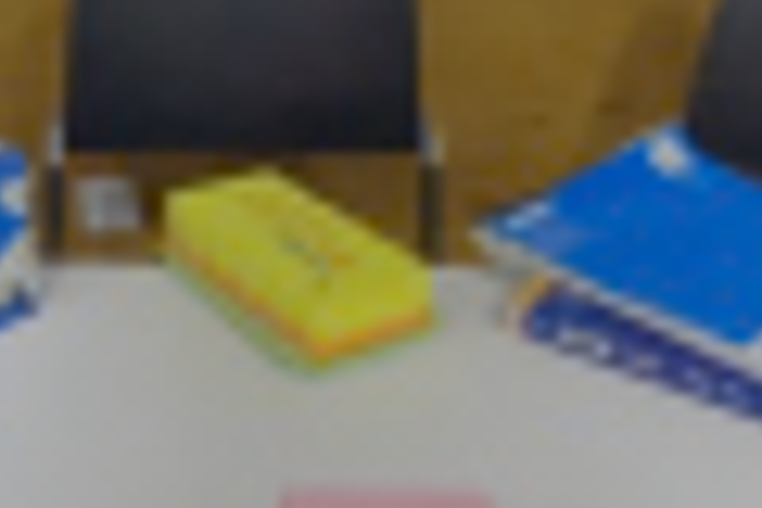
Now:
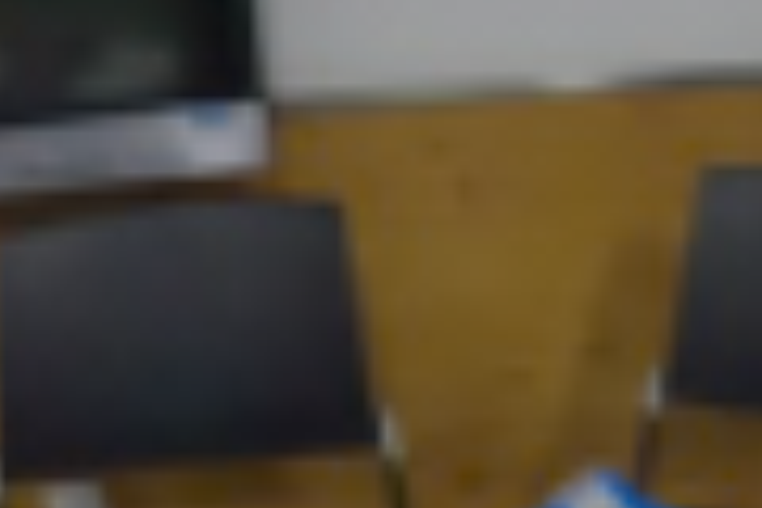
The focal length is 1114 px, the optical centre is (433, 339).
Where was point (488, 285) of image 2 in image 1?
[522, 34]
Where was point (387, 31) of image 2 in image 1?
out of view
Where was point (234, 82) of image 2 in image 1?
out of view
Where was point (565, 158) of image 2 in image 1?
out of view
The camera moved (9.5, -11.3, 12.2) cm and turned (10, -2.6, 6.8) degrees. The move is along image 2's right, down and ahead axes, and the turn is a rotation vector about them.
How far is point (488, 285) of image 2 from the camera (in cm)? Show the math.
In image 1: (522, 34)
Lens distortion: too large to triangulate
Depth by eye ≈ 156.3 cm
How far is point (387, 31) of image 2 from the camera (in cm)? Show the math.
In image 1: out of view, so can't triangulate
Depth by eye ≈ 143.9 cm
